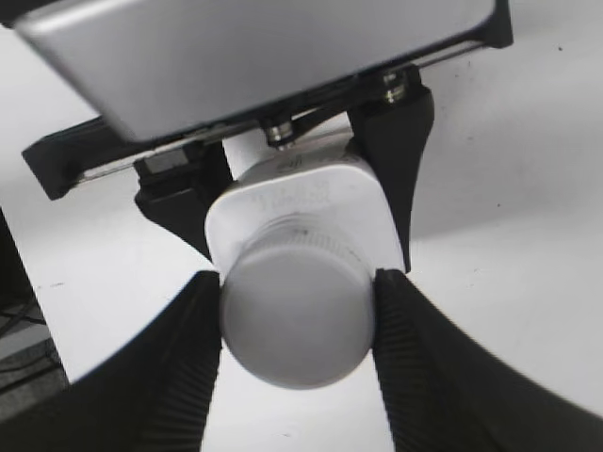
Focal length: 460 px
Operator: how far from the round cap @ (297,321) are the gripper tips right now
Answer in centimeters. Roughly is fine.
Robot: About 1 cm
